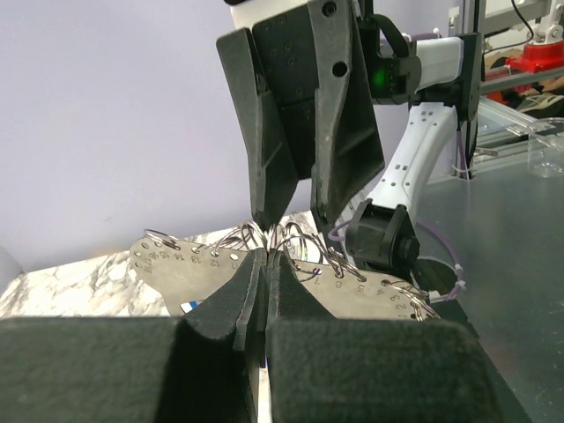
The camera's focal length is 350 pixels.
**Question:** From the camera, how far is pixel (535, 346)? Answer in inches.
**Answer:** 16.0

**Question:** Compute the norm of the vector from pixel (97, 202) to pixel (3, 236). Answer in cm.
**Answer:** 24.4

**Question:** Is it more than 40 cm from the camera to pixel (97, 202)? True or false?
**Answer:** true

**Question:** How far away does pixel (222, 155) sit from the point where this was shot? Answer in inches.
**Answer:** 28.2

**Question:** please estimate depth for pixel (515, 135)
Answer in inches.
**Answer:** 33.1

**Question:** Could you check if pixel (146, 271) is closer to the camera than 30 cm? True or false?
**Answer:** true

